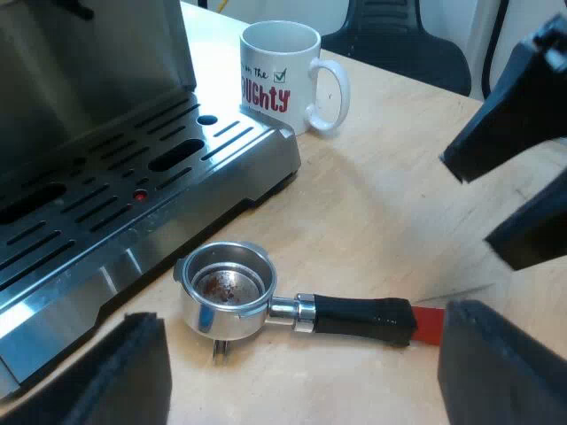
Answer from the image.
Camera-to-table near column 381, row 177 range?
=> That's 528 millimetres.
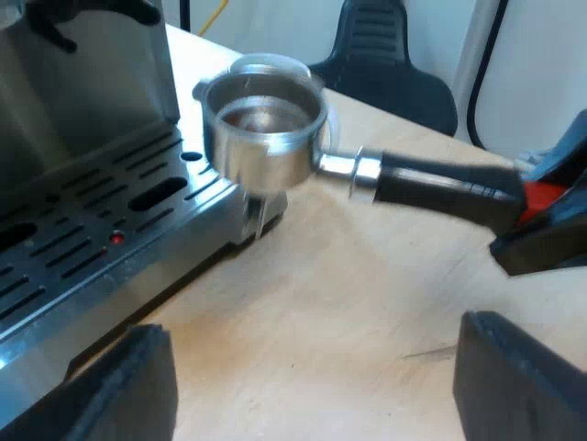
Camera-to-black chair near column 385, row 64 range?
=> That's 1164 millimetres.
